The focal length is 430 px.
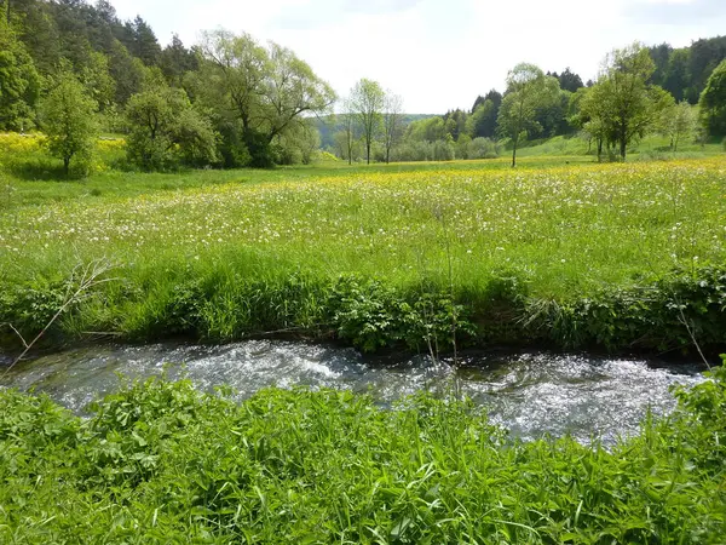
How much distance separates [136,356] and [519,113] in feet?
174

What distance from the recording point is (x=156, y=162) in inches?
1412

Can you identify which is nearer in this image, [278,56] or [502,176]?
[502,176]

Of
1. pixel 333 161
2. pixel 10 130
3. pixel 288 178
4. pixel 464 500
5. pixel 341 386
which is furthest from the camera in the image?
pixel 333 161

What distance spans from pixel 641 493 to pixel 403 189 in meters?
17.2

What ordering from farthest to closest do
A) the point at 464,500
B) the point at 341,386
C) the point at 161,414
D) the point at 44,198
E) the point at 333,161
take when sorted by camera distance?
the point at 333,161
the point at 44,198
the point at 341,386
the point at 161,414
the point at 464,500

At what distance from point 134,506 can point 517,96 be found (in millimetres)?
55942

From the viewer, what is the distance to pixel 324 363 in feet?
22.2

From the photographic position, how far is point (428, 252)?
29.9 ft

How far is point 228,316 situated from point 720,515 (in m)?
7.20

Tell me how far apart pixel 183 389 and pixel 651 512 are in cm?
402

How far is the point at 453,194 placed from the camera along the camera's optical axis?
1692 centimetres

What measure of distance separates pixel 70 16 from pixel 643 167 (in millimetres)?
94821

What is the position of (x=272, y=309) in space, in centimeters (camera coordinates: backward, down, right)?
(-803, 70, -170)

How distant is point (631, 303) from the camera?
659 centimetres

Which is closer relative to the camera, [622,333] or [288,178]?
[622,333]

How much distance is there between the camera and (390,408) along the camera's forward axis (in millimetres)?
5352

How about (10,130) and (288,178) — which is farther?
(10,130)

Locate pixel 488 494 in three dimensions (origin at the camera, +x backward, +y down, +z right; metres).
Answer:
(-2.58, 1.35, 0.76)

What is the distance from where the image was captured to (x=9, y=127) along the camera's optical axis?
4291cm

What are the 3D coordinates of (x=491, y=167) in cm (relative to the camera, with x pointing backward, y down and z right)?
(-3734, -918, 1130)

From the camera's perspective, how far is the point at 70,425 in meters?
3.82

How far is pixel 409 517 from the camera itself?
7.89 feet
